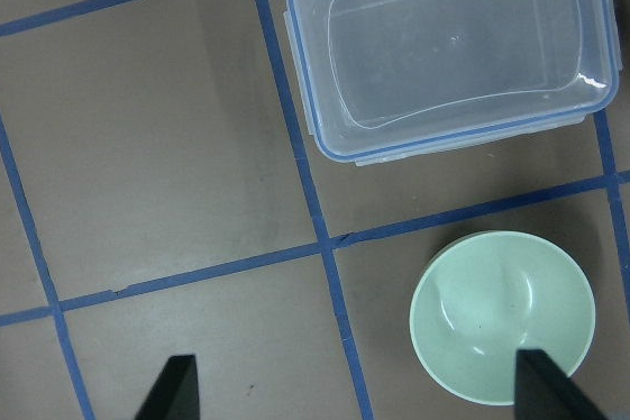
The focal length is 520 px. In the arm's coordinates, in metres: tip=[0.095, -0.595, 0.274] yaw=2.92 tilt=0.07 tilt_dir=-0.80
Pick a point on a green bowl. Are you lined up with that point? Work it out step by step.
Green bowl: pixel (503, 292)
Going straight down, the gripper lands at: (349, 219)
Offset right in the image: about 0.127 m
Offset up in the image: about -0.063 m
Image right, in the arm's axes = (cos(yaw), sin(yaw)) = (cos(2.92), sin(2.92)) = (-0.976, 0.220)
Image up, in the arm's axes = (-sin(yaw), cos(yaw)) = (-0.220, -0.976)
Move = offset right * image right + offset up * image up = 0.127 * (-0.976, 0.220) + (-0.063) * (-0.220, -0.976) = (-0.110, 0.089) m
Target = tip + move = (0.095, -0.595) + (-0.110, 0.089) = (-0.015, -0.506) m
Distance to move = sqrt((-0.110)^2 + 0.089^2) = 0.141 m
Lined up (within 0.02 m)? 0.141 >= 0.02, so no
